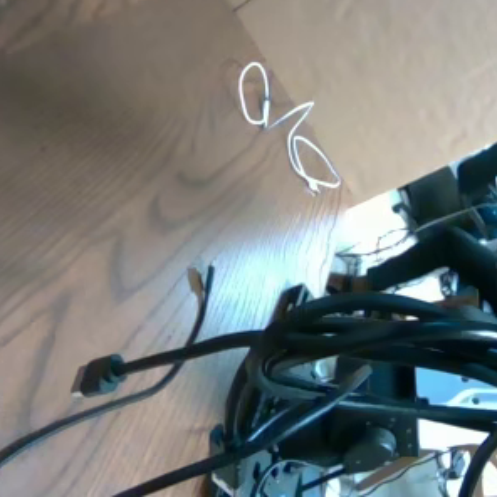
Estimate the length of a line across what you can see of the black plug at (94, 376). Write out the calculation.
True size ~ 3.2 cm
Endpoints: (74, 380), (118, 372)
Size in the image = sqrt((118 - 74)**2 + (380 - 372)**2) = 45 px
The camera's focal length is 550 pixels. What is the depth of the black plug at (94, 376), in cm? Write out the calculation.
Distance = focal length * true size / size in the image = 550 * 3.2 / 45 = 39.1 cm
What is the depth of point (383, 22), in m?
0.84
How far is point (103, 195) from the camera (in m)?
0.48
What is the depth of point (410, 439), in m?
0.41
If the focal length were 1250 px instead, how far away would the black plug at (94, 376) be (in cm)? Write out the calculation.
Distance = focal length * true size / size in the image = 1250 * 3.2 / 45 = 88.9 cm
